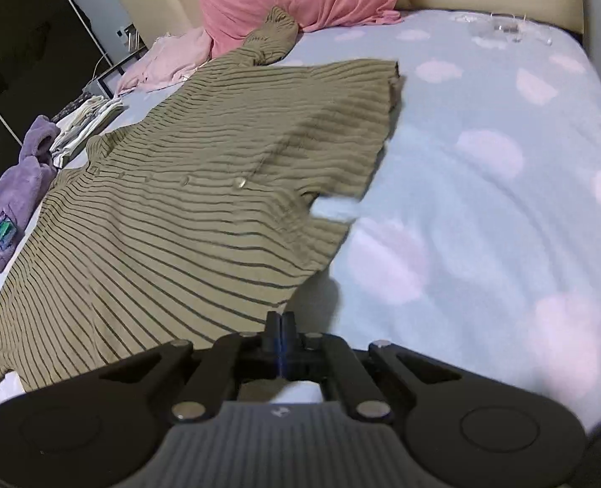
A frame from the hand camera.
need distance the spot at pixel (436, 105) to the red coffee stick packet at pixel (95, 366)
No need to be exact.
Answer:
I don't see a red coffee stick packet.
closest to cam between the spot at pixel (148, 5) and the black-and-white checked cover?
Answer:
The camera can't see the black-and-white checked cover from here.
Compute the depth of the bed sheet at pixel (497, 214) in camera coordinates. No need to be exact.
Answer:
19 cm
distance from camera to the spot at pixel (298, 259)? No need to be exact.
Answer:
22 cm
